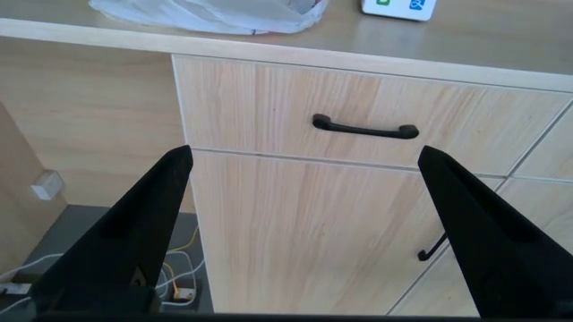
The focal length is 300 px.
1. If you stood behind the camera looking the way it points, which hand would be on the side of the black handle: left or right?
right
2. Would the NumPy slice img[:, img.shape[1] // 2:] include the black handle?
yes
